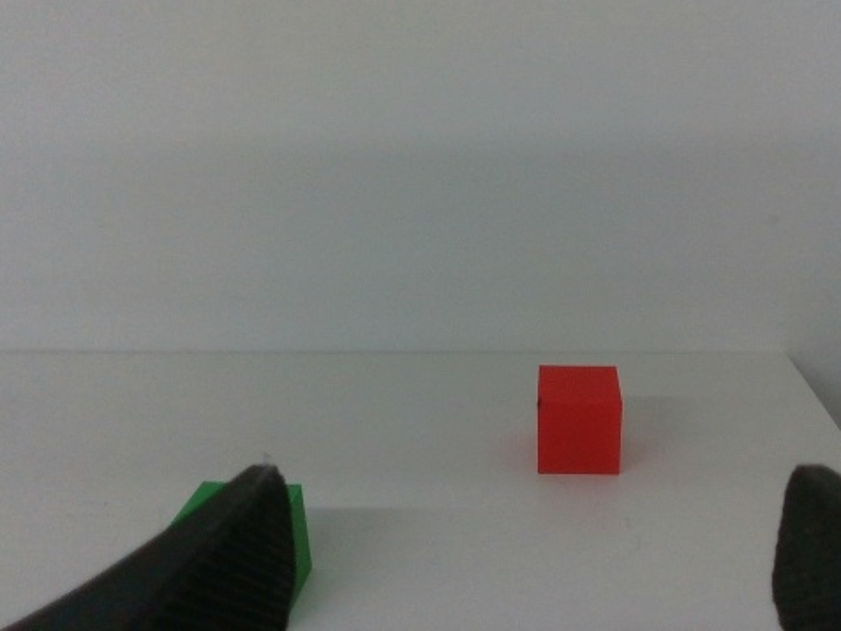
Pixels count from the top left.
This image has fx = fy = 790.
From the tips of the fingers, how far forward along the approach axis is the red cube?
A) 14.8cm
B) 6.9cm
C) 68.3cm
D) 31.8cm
D
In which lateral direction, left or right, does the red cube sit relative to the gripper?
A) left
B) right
B
